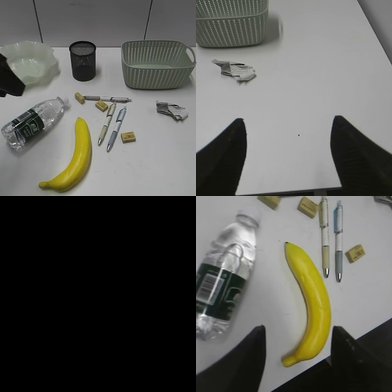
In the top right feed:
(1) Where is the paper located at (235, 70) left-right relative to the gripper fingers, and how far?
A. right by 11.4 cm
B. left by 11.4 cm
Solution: B.
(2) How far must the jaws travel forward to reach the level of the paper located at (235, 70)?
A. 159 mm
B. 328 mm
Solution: B.
